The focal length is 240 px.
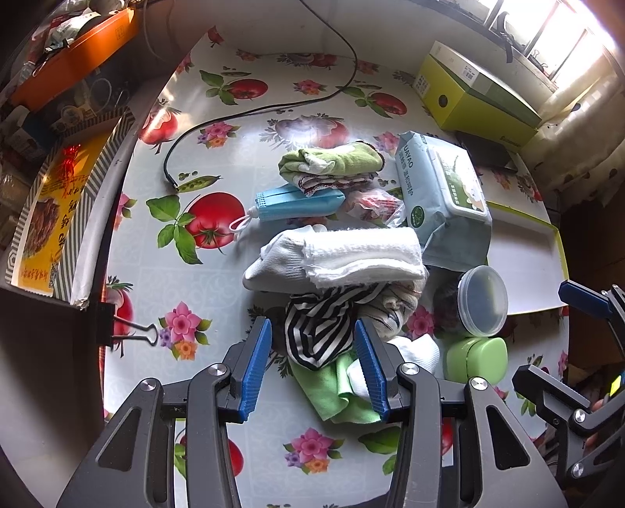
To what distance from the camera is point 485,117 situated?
297 millimetres

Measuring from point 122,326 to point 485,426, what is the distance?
0.302m

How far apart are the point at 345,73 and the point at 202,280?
1.495 ft

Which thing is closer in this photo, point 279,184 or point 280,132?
point 279,184

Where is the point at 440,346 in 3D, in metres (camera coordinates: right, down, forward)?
(0.146, 0.094, 0.230)

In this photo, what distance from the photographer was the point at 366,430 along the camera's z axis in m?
0.196

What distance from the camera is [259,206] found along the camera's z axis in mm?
217

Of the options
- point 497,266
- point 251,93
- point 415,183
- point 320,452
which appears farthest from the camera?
point 251,93

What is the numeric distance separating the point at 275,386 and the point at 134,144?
41.1cm

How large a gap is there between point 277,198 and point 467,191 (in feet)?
0.665

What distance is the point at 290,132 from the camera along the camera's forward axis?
0.959 feet

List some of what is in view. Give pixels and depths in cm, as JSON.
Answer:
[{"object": "black-and-white striped cloth", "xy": [318, 332], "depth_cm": 18.9}, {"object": "green cloth", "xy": [336, 385], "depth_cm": 18.5}, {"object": "folded white towel", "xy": [352, 254], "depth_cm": 18.2}]

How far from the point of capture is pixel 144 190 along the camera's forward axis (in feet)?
0.789

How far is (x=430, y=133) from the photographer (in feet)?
1.099

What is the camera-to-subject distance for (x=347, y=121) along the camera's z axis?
313 millimetres

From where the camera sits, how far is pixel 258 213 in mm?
228

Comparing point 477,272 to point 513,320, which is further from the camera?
point 513,320

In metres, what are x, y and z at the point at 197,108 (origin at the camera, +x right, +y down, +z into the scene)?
(-0.175, -0.237, 0.285)
